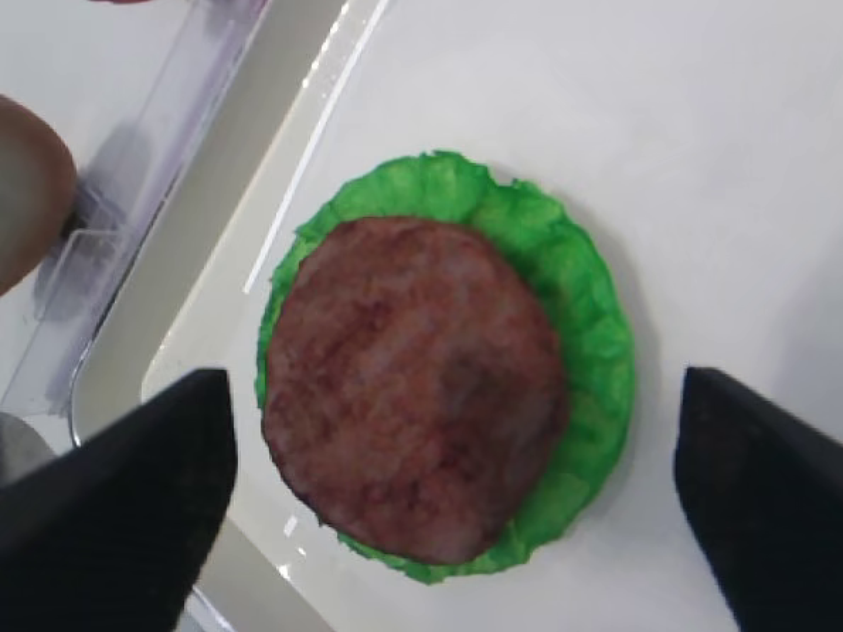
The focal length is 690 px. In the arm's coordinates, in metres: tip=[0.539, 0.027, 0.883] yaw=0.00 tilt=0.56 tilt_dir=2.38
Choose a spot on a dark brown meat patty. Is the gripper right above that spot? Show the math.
Dark brown meat patty: pixel (417, 411)
Spot straight below the gripper: (540, 371)
Offset right in the image ≈ -0.028 m
Offset up in the image ≈ -0.010 m
Image right, in the arm's axes = (cos(yaw), sin(yaw)) = (cos(0.00), sin(0.00)) = (1.000, 0.000)
Image up, in the arm's axes = (-sin(yaw), cos(yaw)) = (0.000, 1.000)
Move = offset right × image right + offset up × image up = -0.028 × (1.000, 0.000) + (-0.010) × (0.000, 1.000) = (-0.028, -0.010) m
Target = tip + move = (0.539, 0.027) + (-0.028, -0.010) = (0.511, 0.017) m
Distance to move = √((-0.028)² + (-0.010)²) = 0.030 m
Lined up (within 0.02 m)? 0.030 ≥ 0.02, so no
